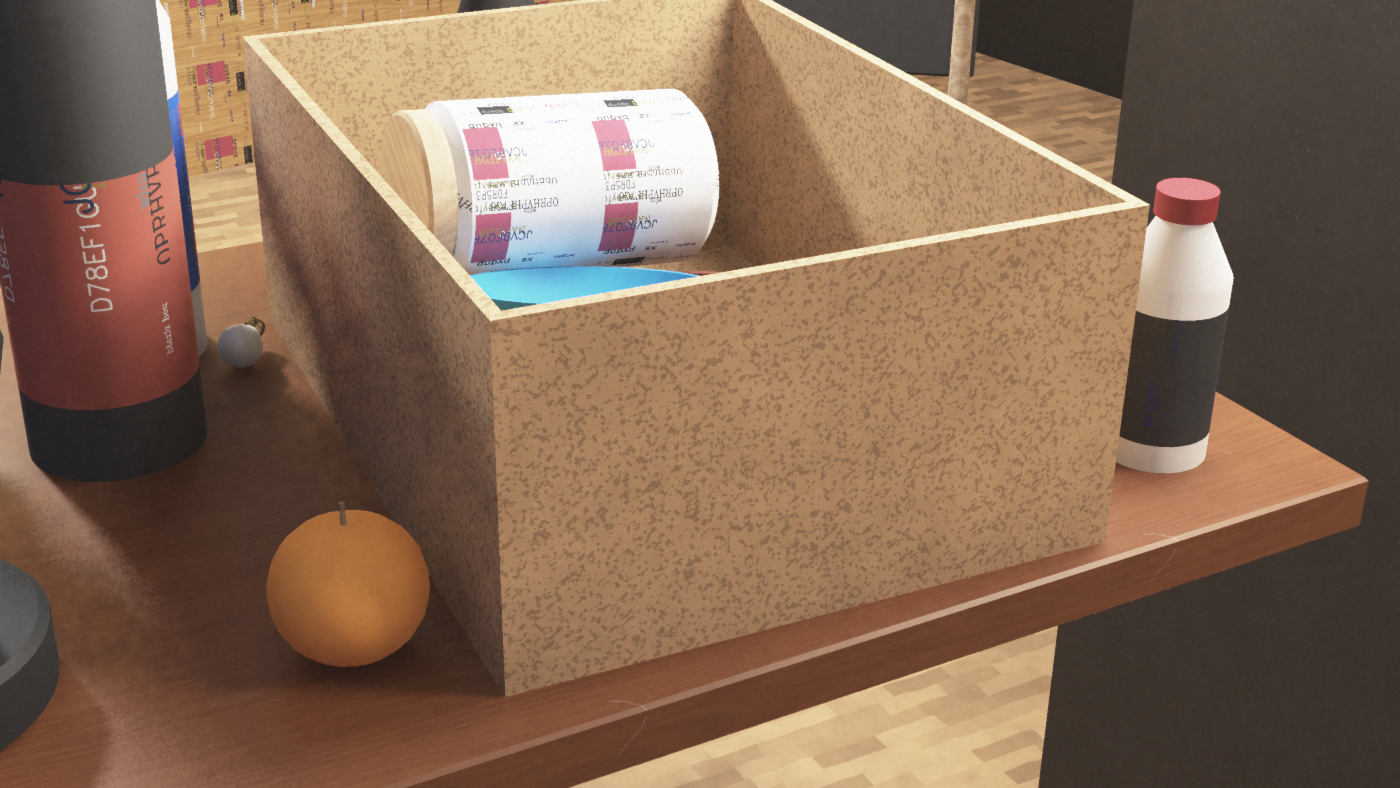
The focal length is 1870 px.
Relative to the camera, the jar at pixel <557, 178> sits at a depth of 0.9 meters.
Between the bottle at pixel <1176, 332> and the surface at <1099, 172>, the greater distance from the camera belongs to the surface at <1099, 172>.
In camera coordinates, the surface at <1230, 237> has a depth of 1.4 meters.
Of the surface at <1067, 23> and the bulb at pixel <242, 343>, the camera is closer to the bulb at pixel <242, 343>.
